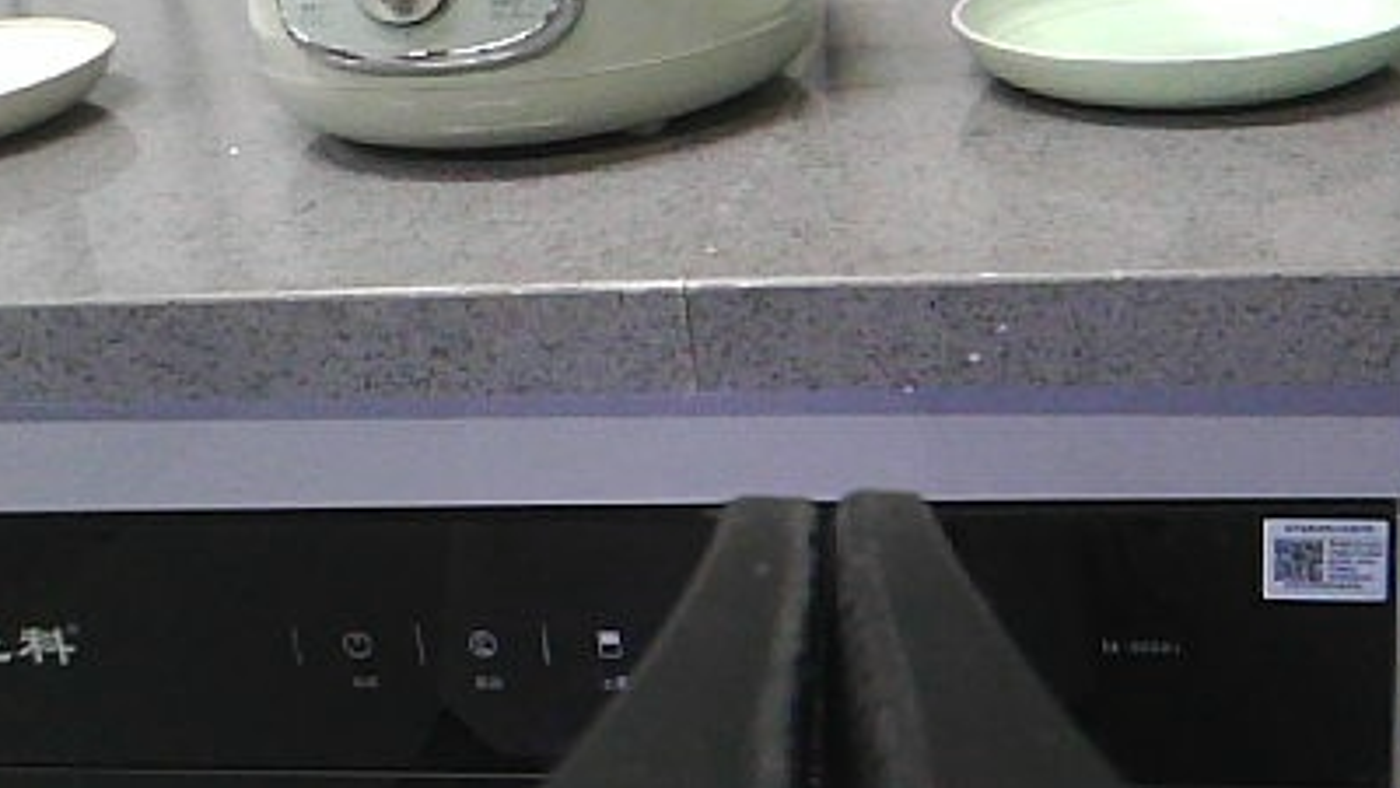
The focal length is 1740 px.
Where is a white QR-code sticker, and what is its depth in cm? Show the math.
Position in the image: (1314, 558)
Edge pixels: (1265, 560), (1387, 560)
Size in the image = 1387 - 1265 = 122 px
Real size: about 3.9 cm
Depth = focal length * real size / size in the image = 1740 * 3.9 / 122 = 55.6 cm
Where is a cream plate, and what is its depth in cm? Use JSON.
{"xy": [1, 96], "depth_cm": 75.3}
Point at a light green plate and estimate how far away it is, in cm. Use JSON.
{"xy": [1174, 26], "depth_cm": 77.2}
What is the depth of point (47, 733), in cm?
66.8
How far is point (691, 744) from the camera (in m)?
0.084
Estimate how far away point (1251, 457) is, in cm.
55.9
